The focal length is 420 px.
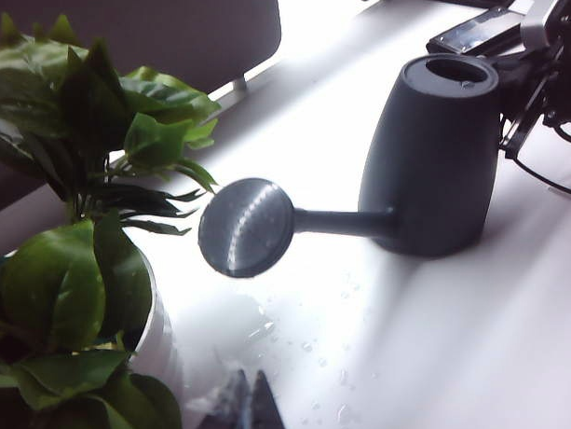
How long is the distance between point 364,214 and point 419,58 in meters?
0.149

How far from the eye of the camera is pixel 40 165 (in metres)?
0.288

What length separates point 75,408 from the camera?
15.9 centimetres

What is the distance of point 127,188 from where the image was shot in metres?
0.300

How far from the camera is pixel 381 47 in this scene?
2.432 feet

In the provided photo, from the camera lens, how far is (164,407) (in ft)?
0.545

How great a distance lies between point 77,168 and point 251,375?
0.748 ft

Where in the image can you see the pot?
(164, 352)

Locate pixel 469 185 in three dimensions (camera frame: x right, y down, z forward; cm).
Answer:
(16.6, -2.6, 38.2)

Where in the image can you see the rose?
(246, 227)

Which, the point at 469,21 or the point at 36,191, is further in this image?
the point at 469,21

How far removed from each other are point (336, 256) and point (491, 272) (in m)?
0.153

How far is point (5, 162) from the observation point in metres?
0.295

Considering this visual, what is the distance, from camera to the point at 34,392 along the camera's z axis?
0.145 meters

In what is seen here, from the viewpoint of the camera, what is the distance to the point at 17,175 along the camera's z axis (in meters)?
0.501

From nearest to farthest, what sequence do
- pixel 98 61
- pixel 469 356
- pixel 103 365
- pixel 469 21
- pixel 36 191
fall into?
pixel 103 365, pixel 98 61, pixel 469 356, pixel 36 191, pixel 469 21

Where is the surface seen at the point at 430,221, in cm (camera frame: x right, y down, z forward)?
(13.8, 0.7, 40.2)

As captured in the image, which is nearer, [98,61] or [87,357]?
[87,357]

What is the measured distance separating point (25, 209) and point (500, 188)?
0.586m

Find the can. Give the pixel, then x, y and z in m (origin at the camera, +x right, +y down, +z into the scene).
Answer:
[440,151], at (0.132, -0.054, 0.360)
